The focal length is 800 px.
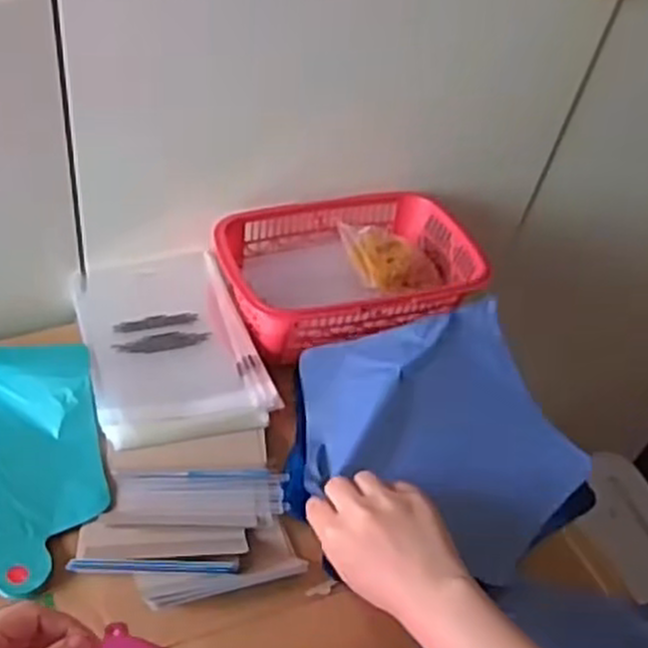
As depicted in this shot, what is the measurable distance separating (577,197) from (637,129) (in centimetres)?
12.2

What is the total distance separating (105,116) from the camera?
2.279 ft

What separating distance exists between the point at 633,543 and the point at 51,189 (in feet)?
3.092

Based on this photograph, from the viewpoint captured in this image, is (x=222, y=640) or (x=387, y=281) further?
(x=387, y=281)

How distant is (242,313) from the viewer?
714mm

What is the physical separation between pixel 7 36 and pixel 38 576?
1.299 feet

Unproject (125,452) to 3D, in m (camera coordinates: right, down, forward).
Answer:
(-0.155, 0.099, 0.606)

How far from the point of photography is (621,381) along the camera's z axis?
4.866 feet

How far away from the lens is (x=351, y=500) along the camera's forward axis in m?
0.534

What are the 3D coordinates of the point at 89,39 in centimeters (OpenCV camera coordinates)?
(-18.8, -22.0, 66.3)

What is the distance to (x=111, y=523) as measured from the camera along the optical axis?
0.556m

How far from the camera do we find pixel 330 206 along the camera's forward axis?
796 mm

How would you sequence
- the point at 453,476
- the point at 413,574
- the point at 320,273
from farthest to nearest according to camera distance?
1. the point at 320,273
2. the point at 453,476
3. the point at 413,574

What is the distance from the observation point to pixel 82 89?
67.5cm

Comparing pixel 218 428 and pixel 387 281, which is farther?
pixel 387 281

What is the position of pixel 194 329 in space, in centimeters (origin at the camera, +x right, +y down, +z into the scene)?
(-11.3, 0.6, 70.0)

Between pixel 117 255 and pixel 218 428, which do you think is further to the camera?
pixel 117 255

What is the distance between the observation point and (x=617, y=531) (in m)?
1.210

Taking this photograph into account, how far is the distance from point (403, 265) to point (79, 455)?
33.1 centimetres

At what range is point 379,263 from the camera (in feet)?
2.454

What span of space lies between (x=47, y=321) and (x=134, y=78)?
219 millimetres

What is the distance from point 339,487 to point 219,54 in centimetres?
38.7

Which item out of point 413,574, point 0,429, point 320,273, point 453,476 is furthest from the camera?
point 320,273
